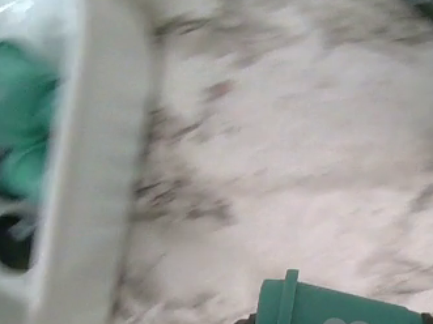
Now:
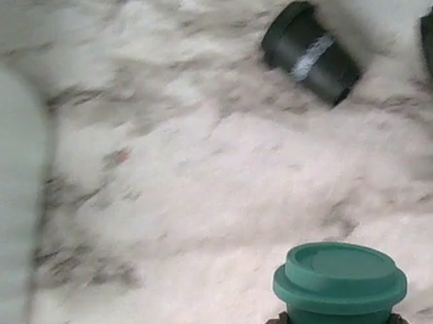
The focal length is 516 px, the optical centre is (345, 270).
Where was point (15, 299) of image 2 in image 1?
[114, 229]
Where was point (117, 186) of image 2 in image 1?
[217, 119]
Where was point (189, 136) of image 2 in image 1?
[293, 68]
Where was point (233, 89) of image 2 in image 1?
[343, 18]
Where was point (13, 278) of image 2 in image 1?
[114, 209]
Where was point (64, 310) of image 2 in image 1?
[161, 242]
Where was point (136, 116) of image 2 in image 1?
[241, 47]
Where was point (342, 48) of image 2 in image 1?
out of view
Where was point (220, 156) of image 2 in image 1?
[324, 90]
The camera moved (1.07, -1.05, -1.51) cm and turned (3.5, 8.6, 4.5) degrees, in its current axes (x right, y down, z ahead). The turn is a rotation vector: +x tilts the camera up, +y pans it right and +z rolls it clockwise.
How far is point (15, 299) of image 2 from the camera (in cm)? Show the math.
In image 1: (114, 229)
Lens distortion: too large to triangulate
Depth by eye ≈ 27.1 cm
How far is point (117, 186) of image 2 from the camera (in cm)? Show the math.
In image 1: (217, 119)
Lens distortion: small
Corrected for the turn = (217, 119) rotated by (-3.5, -8.6, -4.5) degrees = (123, 160)
Disparity in y = 160 − 186 = -26 px
Pixels from centre = 160 − 270 = -110 px
Depth = (focal length × move down − pixels from centre × move ahead) / disparity = (516 × (-1.05) − (-110) × (-1.51)) / (-26) = (-541.8 − 166.1) / (-26) = -707.9 / (-26) = 27.2 cm
